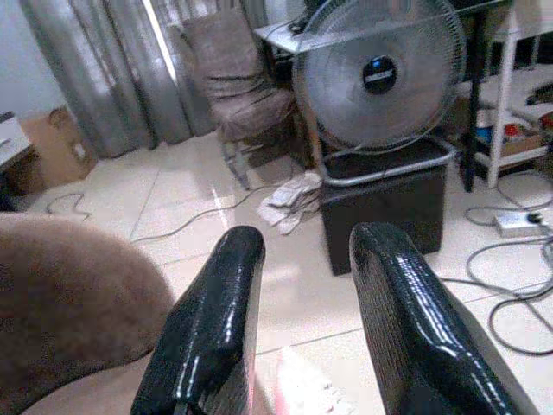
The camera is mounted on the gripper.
Report the depth value at the spot at column 537, row 346. 86.9 centimeters
What's the distance from my viewpoint to the spot at column 441, row 187? 105.2 centimeters
Compare the depth of the spot at column 330, row 115 and the spot at column 250, row 238. Which is farther? the spot at column 330, row 115
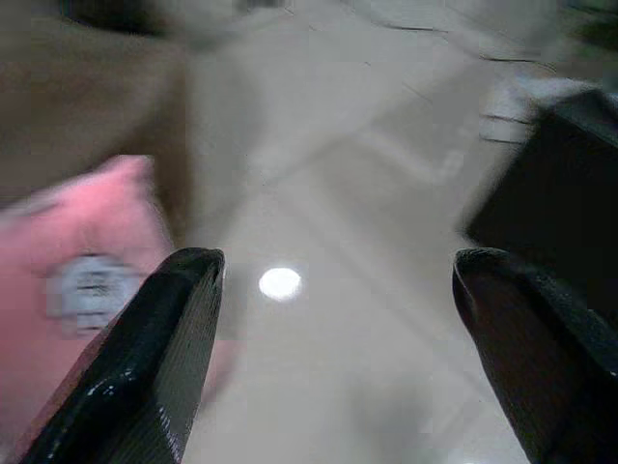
Report the depth value at the spot at column 513, row 346. 7.7 centimeters
What's the distance from my viewpoint to the pillow located at column 68, row 251? 31.3 centimeters
Compare the depth of the spot at column 327, row 379 and the spot at column 537, row 337. Which is farther? the spot at column 327, row 379
